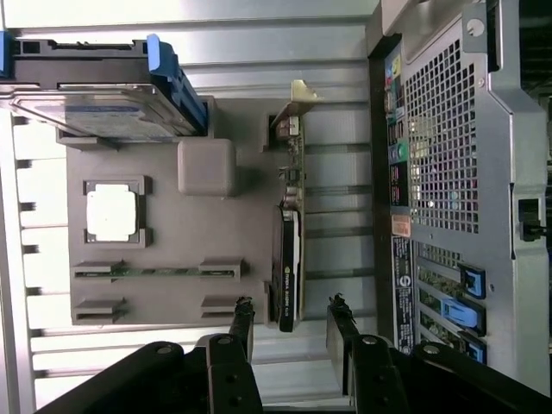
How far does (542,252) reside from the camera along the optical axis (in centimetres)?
15.6

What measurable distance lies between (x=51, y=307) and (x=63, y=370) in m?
0.063

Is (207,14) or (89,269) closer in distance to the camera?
(89,269)

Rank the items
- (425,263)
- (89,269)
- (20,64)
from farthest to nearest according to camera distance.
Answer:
(89,269)
(425,263)
(20,64)

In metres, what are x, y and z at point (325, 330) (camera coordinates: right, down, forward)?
(0.049, 0.116, 0.328)

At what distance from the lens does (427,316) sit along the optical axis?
28.2 centimetres

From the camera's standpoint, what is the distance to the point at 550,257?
0.170m

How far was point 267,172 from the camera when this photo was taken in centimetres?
31.5

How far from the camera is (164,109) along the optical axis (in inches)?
7.90

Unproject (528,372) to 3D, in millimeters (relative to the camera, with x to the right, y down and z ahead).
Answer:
(119, 76, 158)

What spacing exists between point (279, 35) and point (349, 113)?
0.321 ft

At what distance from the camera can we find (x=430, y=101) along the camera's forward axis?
0.744 feet

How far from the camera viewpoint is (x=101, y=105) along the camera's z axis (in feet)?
0.623

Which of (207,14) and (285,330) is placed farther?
(207,14)

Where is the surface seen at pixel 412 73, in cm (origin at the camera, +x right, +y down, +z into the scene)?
(10.2, -10.2, 25.1)

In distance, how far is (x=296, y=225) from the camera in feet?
0.787

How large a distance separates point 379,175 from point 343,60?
114 mm

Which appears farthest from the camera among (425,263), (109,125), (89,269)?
(89,269)

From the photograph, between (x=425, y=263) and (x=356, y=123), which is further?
(x=356, y=123)

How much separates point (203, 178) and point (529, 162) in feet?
0.506

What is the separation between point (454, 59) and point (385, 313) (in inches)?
8.61

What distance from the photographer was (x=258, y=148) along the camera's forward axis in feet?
1.028

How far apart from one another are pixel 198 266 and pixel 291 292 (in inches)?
3.65
